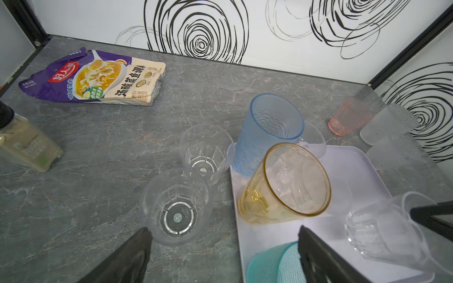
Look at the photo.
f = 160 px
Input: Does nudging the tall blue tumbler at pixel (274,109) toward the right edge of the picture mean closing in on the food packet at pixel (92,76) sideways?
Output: no
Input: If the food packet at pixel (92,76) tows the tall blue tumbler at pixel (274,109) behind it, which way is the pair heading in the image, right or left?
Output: left
